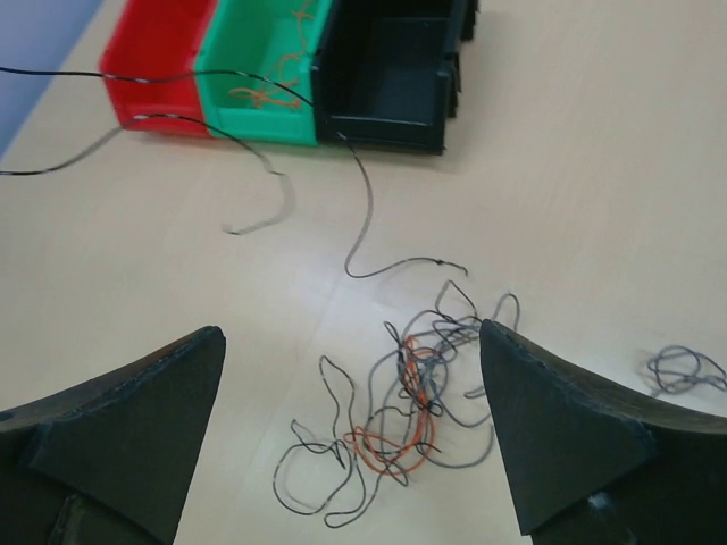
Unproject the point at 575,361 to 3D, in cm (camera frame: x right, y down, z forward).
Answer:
(15.7, 6.4, 33.3)

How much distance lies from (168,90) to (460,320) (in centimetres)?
41.1

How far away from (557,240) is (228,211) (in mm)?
307

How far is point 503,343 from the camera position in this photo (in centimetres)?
12.3

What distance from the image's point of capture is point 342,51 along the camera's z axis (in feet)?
1.342

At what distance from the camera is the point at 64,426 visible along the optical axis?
0.070 m

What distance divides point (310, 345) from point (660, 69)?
1.254 feet

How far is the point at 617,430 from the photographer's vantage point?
0.067 meters

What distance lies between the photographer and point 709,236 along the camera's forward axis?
33.4cm

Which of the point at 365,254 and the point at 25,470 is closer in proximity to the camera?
the point at 25,470

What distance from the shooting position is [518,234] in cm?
37.1

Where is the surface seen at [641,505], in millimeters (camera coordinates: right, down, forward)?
(39, 32, 62)

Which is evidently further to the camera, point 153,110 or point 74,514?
point 153,110

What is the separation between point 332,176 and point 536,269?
205 millimetres

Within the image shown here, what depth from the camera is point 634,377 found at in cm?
32.1

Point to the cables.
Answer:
[423,400]

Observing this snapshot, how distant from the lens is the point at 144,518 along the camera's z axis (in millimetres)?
95

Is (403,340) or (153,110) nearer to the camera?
(403,340)
